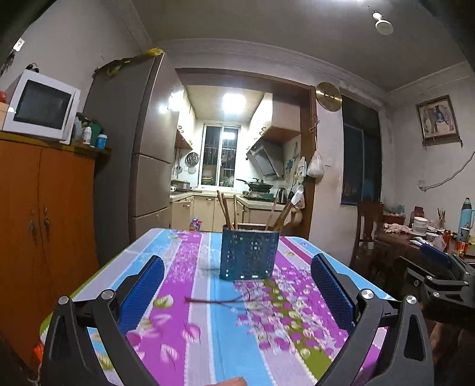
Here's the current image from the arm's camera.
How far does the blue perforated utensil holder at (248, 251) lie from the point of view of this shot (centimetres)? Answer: 43.9
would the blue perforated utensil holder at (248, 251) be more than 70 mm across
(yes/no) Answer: Yes
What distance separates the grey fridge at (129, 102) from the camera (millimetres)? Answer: 845
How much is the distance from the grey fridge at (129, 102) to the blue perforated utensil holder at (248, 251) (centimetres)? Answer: 106.9
